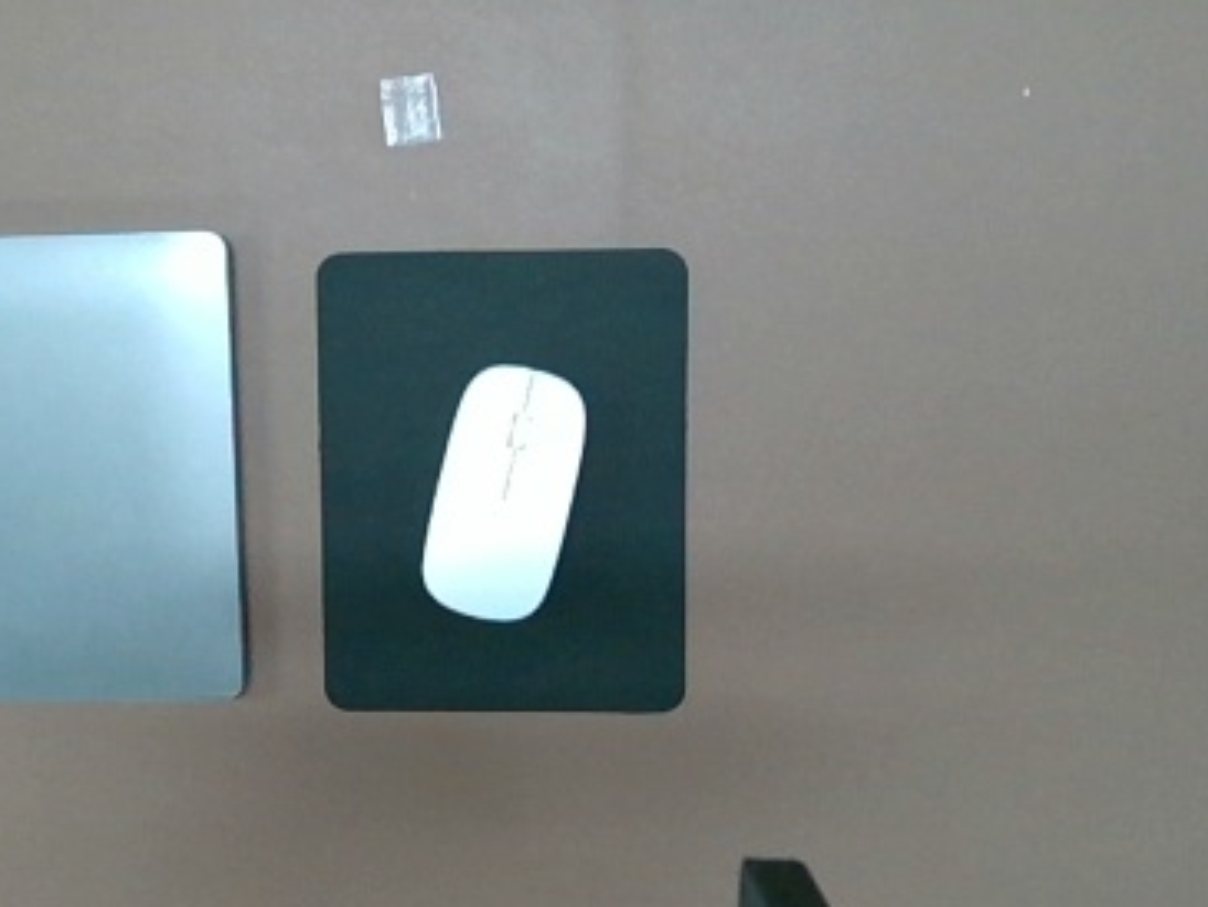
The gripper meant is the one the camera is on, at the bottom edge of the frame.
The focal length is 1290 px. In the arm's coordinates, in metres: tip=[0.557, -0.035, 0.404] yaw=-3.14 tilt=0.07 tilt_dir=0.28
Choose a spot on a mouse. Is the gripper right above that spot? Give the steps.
Mouse: pixel (511, 465)
Going straight down, the gripper lands at: (484, 449)
Gap right in the image ≈ 0.012 m
Gap up in the image ≈ -0.007 m
Image right, in the arm's axes = (cos(yaw), sin(yaw)) = (cos(-3.14), sin(-3.14)) = (-1.000, -0.002)
Image up, in the arm's axes = (-sin(yaw), cos(yaw)) = (0.002, -1.000)
Move = gap right · image right + gap up · image up = 0.012 · (-1.000, -0.002) + (-0.007) · (0.002, -1.000) = (-0.012, 0.007) m
Target = tip + move = (0.557, -0.035) + (-0.012, 0.007) = (0.545, -0.028) m
Length of the move = √((-0.012)² + 0.007²) = 0.014 m
Lined up (within 0.02 m)? 0.014 < 0.02, so yes
